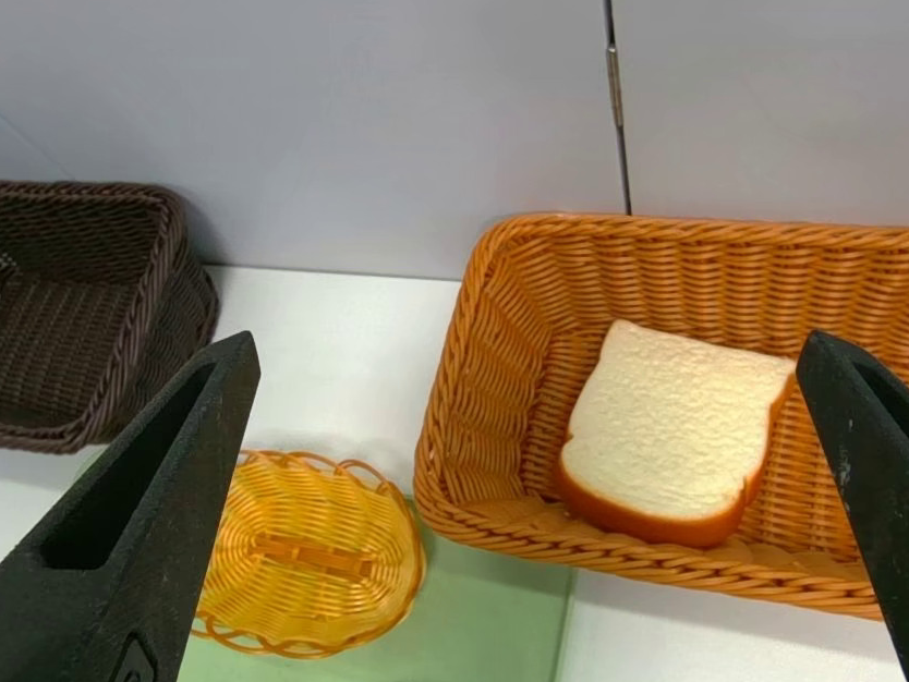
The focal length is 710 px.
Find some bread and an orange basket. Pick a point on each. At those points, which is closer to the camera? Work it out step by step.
Bread: at (677, 424), depth ≈ 37.7 cm
Orange basket: at (741, 576), depth ≈ 31.4 cm
Depths: 31.4 < 37.7
Closer: orange basket
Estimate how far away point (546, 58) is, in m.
0.317
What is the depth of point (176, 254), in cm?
48.3
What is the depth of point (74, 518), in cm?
8.0
